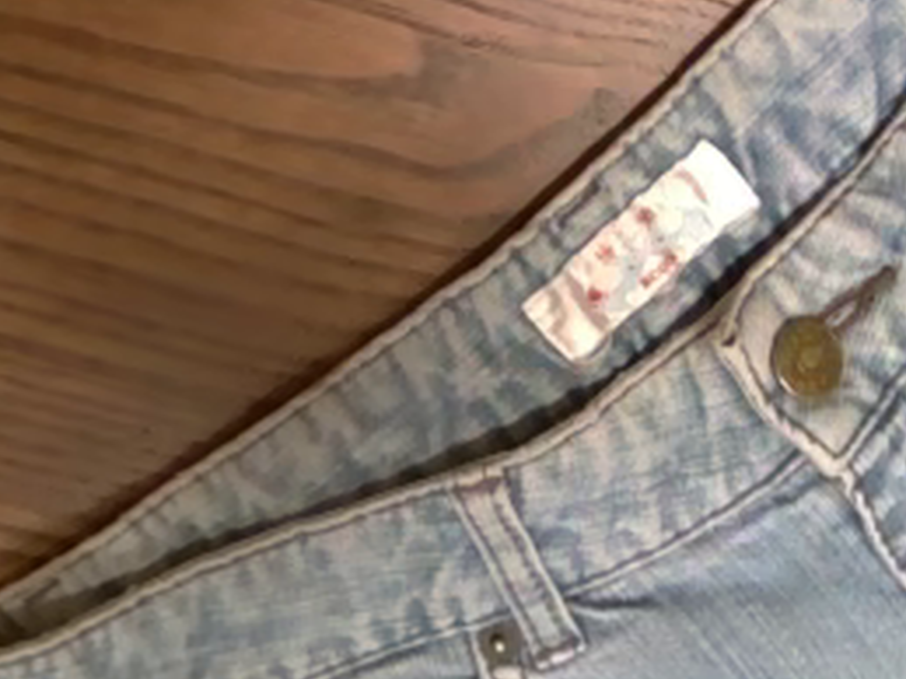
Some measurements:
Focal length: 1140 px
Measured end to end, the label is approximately 5.3 cm.
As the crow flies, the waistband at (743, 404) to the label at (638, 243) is 4.4 cm.
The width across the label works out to 1.8 cm.
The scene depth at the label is 24.1 cm.
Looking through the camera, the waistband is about 25.5 cm away.
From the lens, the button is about 25.1 cm away.
